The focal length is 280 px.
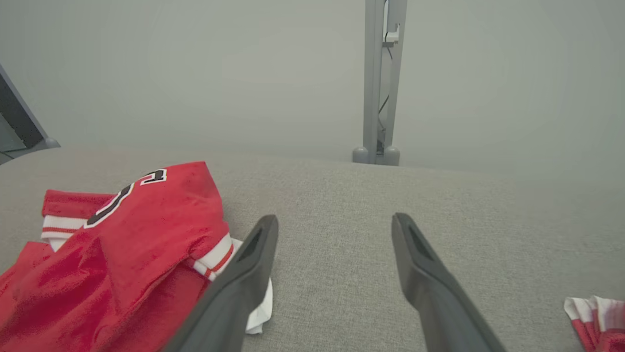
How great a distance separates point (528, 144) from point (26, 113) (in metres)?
1.40

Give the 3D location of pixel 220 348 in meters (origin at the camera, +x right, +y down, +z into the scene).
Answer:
(-0.020, 0.037, 0.060)

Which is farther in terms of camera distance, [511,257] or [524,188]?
[524,188]

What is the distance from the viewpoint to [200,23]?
0.64m

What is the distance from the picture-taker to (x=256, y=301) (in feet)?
0.27

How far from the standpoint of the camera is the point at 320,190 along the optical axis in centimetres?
36.2

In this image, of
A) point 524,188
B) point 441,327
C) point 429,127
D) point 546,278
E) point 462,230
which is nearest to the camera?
point 441,327

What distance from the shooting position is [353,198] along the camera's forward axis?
342mm

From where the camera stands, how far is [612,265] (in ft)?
0.76

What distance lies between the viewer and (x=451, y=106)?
60.7cm

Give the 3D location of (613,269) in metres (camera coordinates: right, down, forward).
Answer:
(0.278, 0.085, 0.228)

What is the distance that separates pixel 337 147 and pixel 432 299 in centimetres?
67.1

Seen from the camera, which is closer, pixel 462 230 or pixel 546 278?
pixel 546 278

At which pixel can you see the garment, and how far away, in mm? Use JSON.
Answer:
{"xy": [114, 255], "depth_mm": 179}

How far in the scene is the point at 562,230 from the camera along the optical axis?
0.900ft

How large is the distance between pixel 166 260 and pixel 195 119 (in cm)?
66.8

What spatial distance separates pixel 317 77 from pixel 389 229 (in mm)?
450

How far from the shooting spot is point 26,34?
743 millimetres
